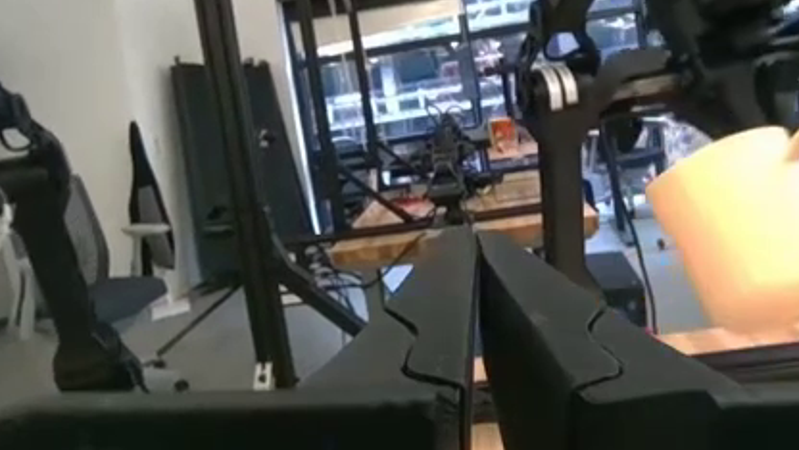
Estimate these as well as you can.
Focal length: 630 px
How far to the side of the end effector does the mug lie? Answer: right by 168 mm
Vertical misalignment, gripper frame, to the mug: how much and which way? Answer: down by 111 mm
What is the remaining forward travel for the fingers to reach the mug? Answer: 187 mm
